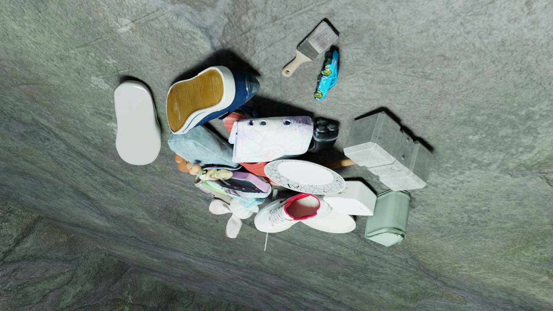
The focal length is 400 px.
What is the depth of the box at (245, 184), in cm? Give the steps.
Edge pixels: (217, 180), (272, 189)
Real size parallel to the image plane ≈ 15.0 cm
Size in the image = √((272 − 217)² + (189 − 180)²) = 56 px
Depth = focal length × real size ÷ size in the image = 400 × 15.0 ÷ 56 = 107.1 cm
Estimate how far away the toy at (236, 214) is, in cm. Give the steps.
Edge pixels: (256, 205), (229, 237)
Real size parallel to the image plane ≈ 12.6 cm
Size in the image = √((256 − 229)² + (237 − 205)²) = 42 px
Depth = focal length × real size ÷ size in the image = 400 × 12.6 ÷ 42 = 120.0 cm
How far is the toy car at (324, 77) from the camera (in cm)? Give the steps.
Edge pixels: (335, 47), (320, 100)
Real size parallel to the image plane ≈ 9.5 cm
Size in the image = √((335 − 320)² + (100 − 47)²) = 55 px
Depth = focal length × real size ÷ size in the image = 400 × 9.5 ÷ 55 = 69.1 cm
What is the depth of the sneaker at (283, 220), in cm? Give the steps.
Edge pixels: (254, 225), (322, 199)
Real size parallel to the image plane ≈ 19.6 cm
Size in the image = √((322 − 254)² + (225 − 199)²) = 73 px
Depth = focal length × real size ÷ size in the image = 400 × 19.6 ÷ 73 = 107.4 cm
